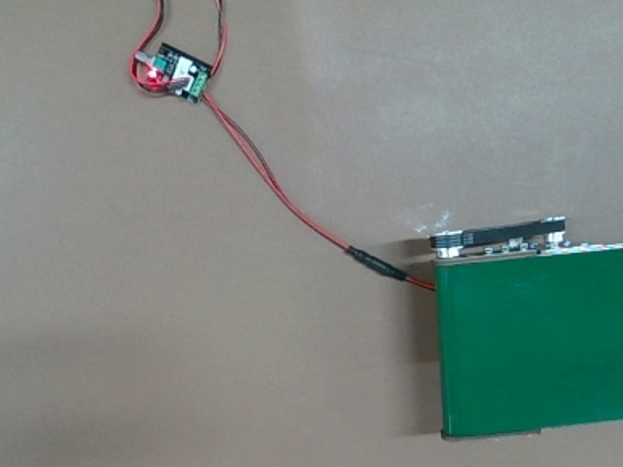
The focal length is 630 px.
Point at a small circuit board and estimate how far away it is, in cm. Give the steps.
Location: (171, 63)
Edges: (151, 59), (204, 86)
Span in pixels = √((204 − 151)² + (86 − 59)²) = 59 px
True span ≈ 5.2 cm
Depth = focal length × true span ÷ span in pixels = 630 × 5.2 ÷ 59 = 55.5 cm
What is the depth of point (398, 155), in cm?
55.9
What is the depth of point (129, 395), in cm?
60.7
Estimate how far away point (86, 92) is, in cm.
55.5
